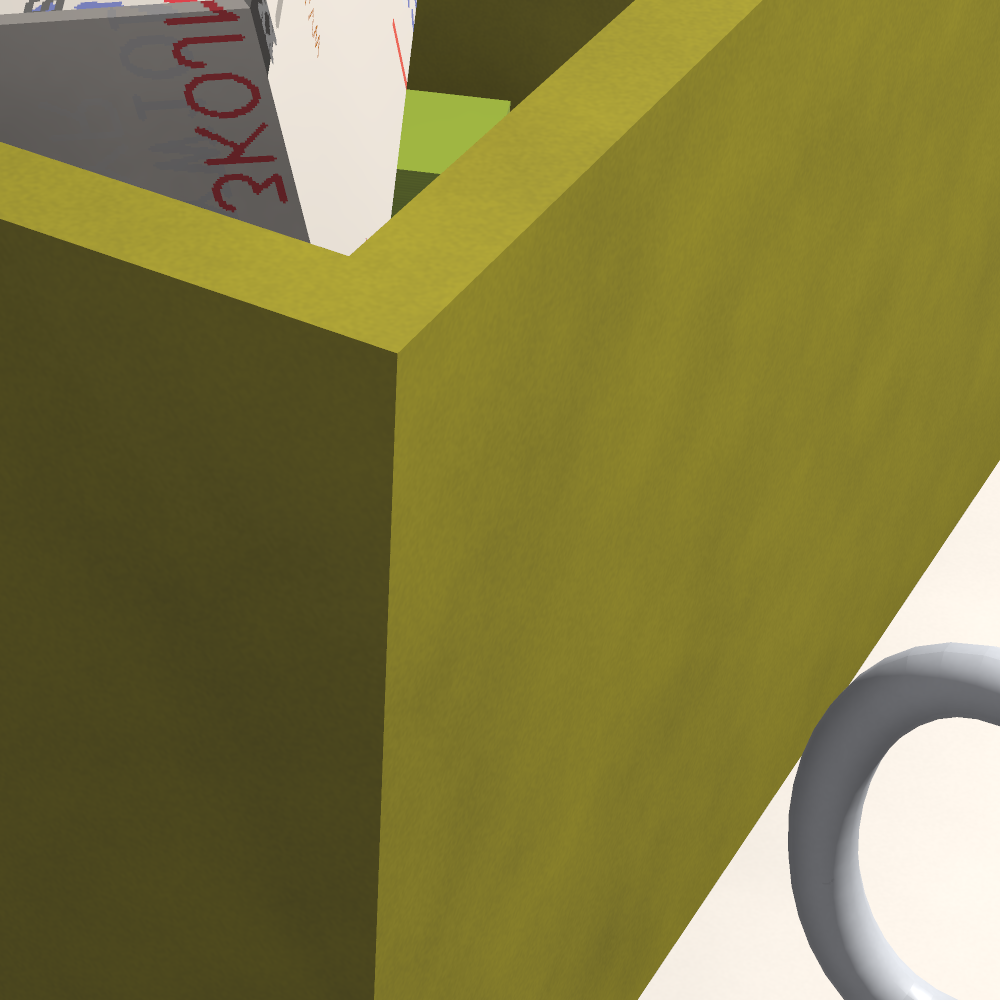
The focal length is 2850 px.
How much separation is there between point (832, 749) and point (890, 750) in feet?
0.373

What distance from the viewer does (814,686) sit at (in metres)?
0.482

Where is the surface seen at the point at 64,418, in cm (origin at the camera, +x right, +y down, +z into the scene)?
(-4.7, -0.9, 30.6)

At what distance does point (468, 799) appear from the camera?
34.0 centimetres

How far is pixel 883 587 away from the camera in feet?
1.660

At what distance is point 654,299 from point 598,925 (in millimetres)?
108

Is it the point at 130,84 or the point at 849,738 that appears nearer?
the point at 130,84

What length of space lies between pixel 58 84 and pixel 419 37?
0.995 ft

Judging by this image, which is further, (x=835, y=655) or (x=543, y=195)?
(x=835, y=655)

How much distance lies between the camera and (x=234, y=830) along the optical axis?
32.8 cm

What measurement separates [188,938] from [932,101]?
175 mm

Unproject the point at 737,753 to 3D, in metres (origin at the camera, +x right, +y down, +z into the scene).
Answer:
(0.037, 0.040, 0.450)

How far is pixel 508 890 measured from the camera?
36.5cm

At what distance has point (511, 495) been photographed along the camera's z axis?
0.320 metres

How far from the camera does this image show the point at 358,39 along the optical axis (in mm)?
375

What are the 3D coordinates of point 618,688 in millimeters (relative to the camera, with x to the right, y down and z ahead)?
(16, 25, 381)

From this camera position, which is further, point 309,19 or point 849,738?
point 849,738

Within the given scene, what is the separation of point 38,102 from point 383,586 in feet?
0.240

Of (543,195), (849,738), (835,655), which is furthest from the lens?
(835,655)

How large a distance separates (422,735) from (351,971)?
32 millimetres

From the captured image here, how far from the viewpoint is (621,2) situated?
23.21 inches

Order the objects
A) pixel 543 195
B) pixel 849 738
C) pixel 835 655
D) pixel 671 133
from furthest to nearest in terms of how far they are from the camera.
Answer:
pixel 835 655 > pixel 849 738 > pixel 671 133 > pixel 543 195

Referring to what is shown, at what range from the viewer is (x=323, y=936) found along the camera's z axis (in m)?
0.331
